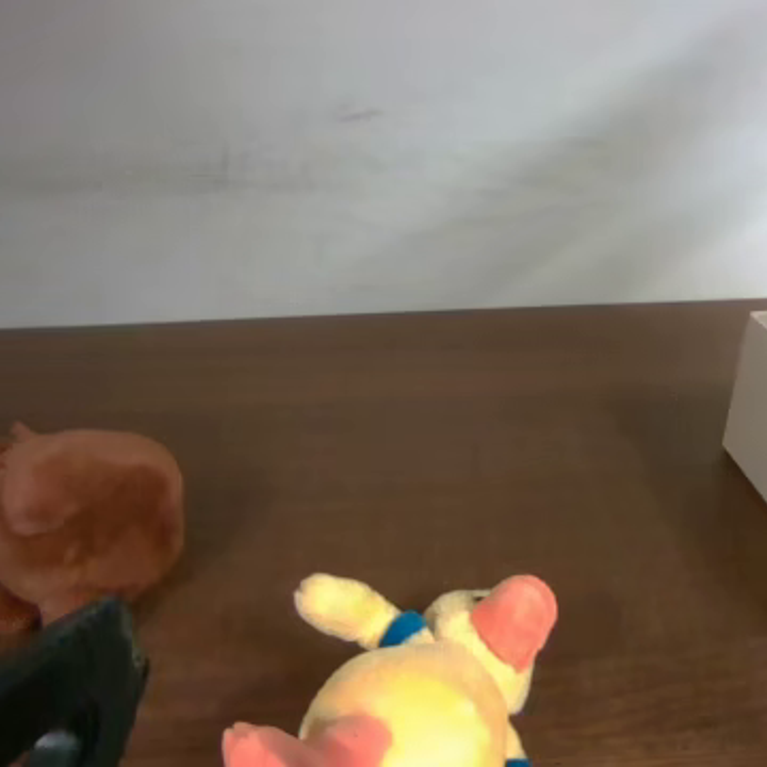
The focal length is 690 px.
### Toward which side edge of the image should the plush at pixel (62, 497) be moved to line up with the gripper?
A: left B: right
B

### If the gripper travels 30 cm the way it's pointing, do its fingertips pass the point level with the plush?
A: No B: Yes
B

